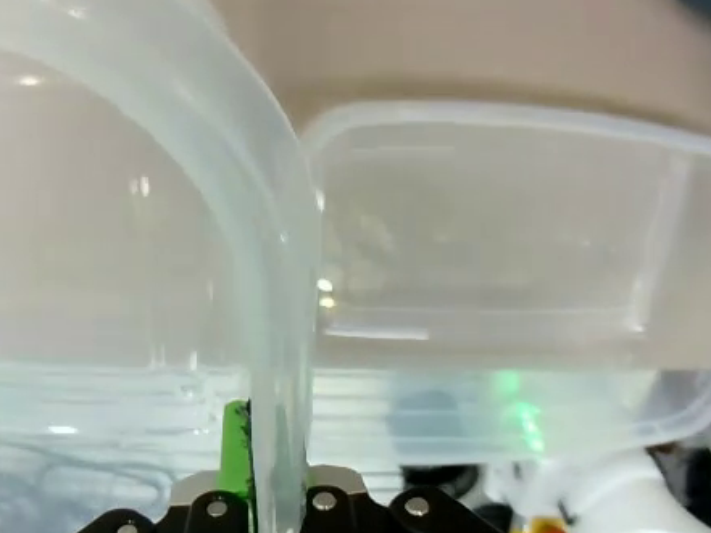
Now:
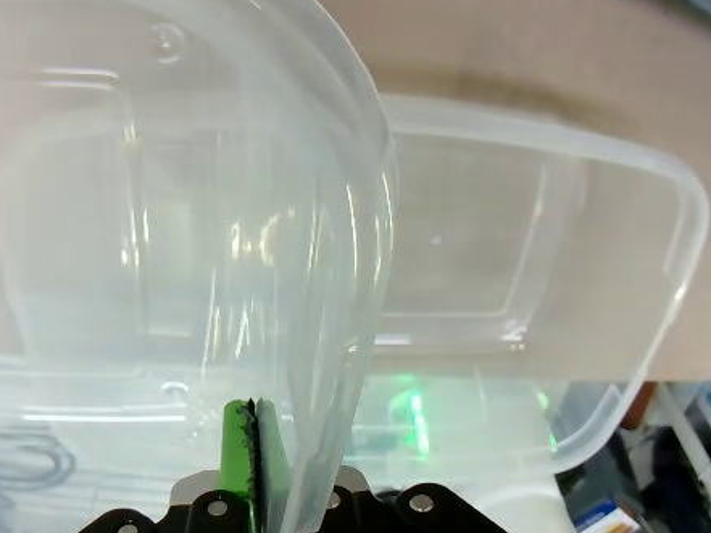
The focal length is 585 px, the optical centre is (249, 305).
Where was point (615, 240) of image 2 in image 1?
[708, 240]
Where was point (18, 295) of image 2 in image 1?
[224, 295]
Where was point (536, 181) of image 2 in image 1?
[653, 190]
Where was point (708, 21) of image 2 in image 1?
out of view
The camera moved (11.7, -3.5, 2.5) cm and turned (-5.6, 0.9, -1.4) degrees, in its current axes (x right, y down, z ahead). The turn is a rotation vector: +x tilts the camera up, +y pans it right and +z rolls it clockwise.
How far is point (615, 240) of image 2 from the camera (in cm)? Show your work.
Match in image 1: (708, 240)
Lens distortion: too large to triangulate
Estimated depth: about 33.4 cm
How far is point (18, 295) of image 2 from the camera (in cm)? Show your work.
Match in image 1: (224, 295)
Lens distortion: too large to triangulate
Estimated depth: about 32.9 cm
